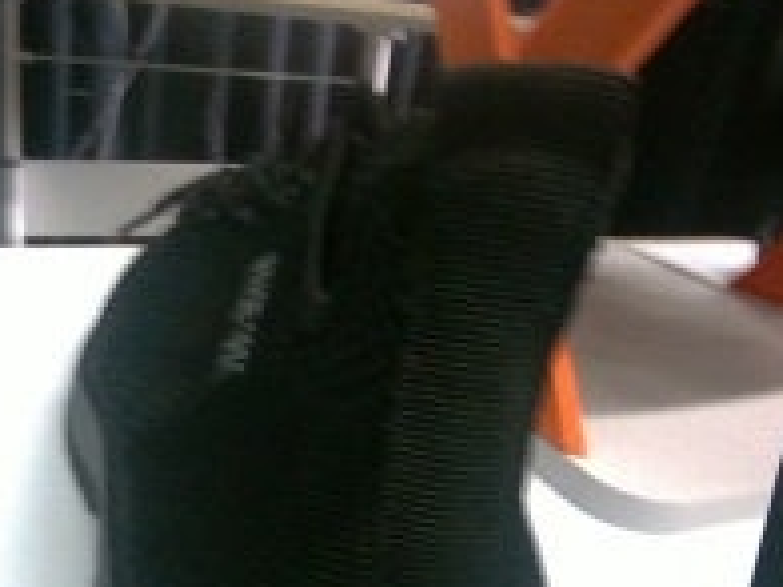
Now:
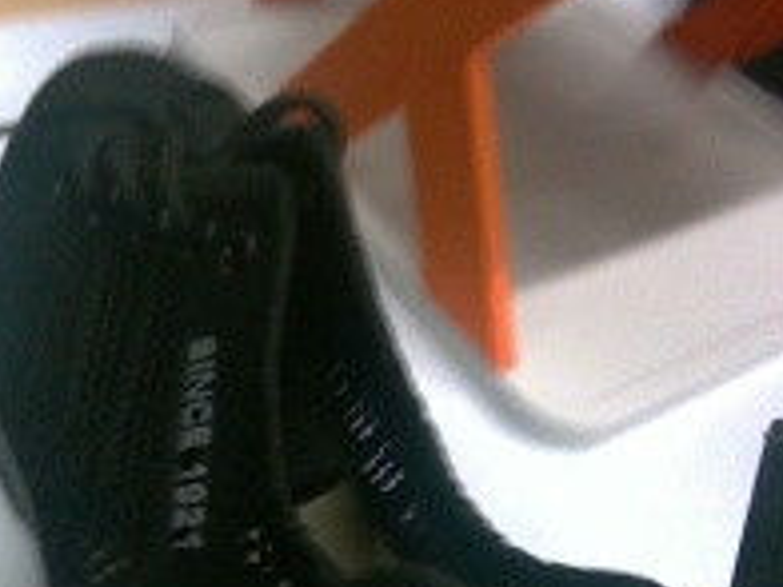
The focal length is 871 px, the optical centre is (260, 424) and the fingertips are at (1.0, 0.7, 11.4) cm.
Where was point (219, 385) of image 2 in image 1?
[275, 280]
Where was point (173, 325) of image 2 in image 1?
[243, 259]
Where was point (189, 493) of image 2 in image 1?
[236, 342]
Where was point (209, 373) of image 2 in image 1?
[268, 275]
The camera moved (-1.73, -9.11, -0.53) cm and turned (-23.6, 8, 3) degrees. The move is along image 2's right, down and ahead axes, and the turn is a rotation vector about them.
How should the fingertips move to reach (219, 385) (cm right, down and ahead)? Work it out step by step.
Same point in image 1: (275, 280)
Lens distortion: small
Without the rotation = (275, 280) rotated by (23.6, -8, -3) degrees = (123, -142)
Parallax in y = -142 − 385 = -527 px
Pixels from centre = -142 − 424 = -566 px
Depth = (focal length × move down − pixels from centre × move ahead) ÷ parallax = (871 × (-9.11) − (-566) × (-0.53)) ÷ (-527) = (-7934.81 − 299.98) ÷ (-527) = -8234.79 ÷ (-527) = 15.6 cm
Right of the camera = (x − centre x) × depth ÷ focal length = (219 − 260) × 15.6 ÷ 871 = -0.7 cm
Down from the camera = (y − centre y) × depth ÷ focal length = (385 − 424) × 15.6 ÷ 871 = -0.7 cm
From the fingertips = (right, down, depth) − fingertips = (-0.7, -0.7, 15.6) − (1.0, 0.7, 11.4) = (-1.7, -1.4, 4.2) cm
Would closing now pinch that exact spot? no
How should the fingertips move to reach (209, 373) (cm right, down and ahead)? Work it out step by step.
Same point in image 1: (268, 275)
Lens distortion: small
Without the rotation = (268, 275) rotated by (23.6, -8, -3) degrees = (114, -149)
Parallax in y = -149 − 373 = -522 px
Pixels from centre = -149 − 424 = -573 px
Depth = (focal length × move down − pixels from centre × move ahead) ÷ parallax = (871 × (-9.11) − (-573) × (-0.53)) ÷ (-522) = (-7934.81 − 303.69) ÷ (-522) = -8238.5 ÷ (-522) = 15.8 cm
Right of the camera = (x − centre x) × depth ÷ focal length = (209 − 260) × 15.8 ÷ 871 = -0.9 cm
Down from the camera = (y − centre y) × depth ÷ focal length = (373 − 424) × 15.8 ÷ 871 = -0.9 cm
From the fingertips = (right, down, depth) − fingertips = (-0.9, -0.9, 15.8) − (1.0, 0.7, 11.4) = (-1.9, -1.6, 4.4) cm
Would closing now pinch that exact spot? no
